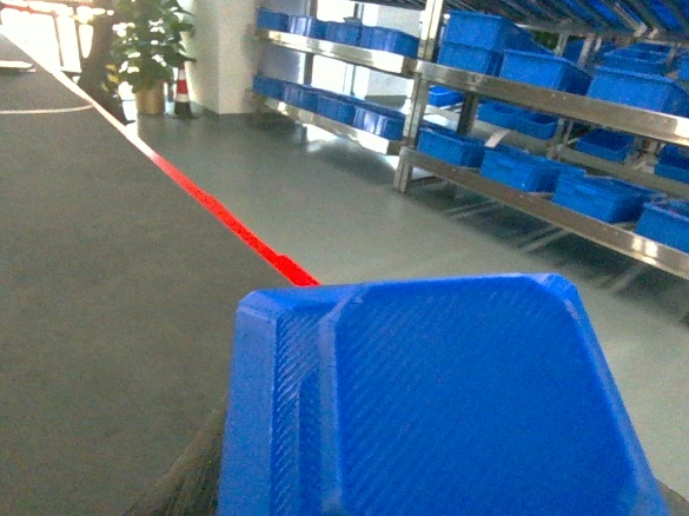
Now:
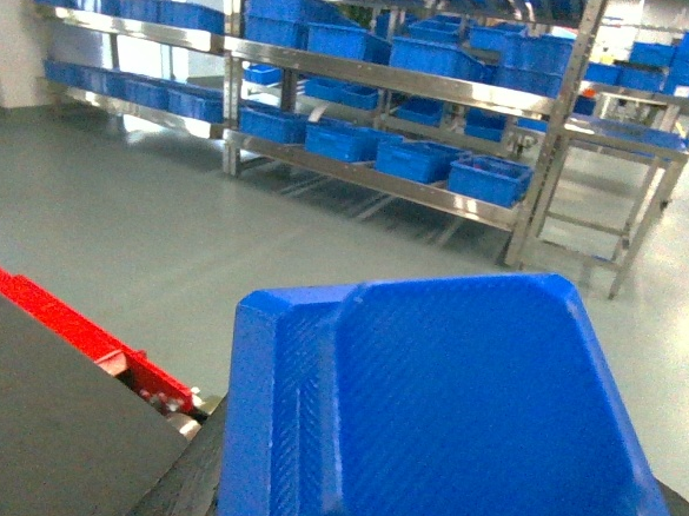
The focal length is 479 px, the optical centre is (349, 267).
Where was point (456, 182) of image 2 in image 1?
[648, 225]
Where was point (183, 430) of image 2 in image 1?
hidden
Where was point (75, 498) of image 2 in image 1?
hidden
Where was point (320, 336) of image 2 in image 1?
on the gripper
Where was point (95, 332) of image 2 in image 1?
hidden
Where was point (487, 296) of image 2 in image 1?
on the gripper
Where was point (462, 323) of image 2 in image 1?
on the gripper
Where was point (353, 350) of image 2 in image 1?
on the gripper
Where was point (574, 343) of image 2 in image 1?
on the gripper
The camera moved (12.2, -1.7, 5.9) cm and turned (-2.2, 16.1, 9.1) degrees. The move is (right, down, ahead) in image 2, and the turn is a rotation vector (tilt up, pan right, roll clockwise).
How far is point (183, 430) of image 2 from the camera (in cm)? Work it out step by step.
In image 1: hidden, so can't triangulate
Estimated depth: about 44.0 cm
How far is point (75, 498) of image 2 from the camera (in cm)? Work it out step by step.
In image 1: hidden, so can't triangulate
Estimated depth: about 36.5 cm
